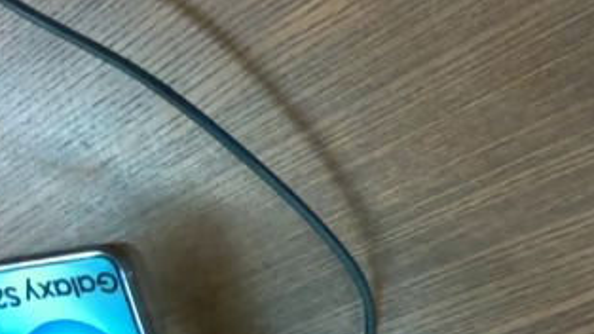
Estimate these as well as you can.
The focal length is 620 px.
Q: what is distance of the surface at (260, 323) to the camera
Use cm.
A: 23.8
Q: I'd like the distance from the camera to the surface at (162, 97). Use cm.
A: 22.5
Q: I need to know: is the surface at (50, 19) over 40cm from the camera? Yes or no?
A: no
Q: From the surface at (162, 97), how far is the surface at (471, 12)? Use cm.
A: 11.0
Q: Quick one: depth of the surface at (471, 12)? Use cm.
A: 18.8
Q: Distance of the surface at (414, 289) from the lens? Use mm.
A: 217
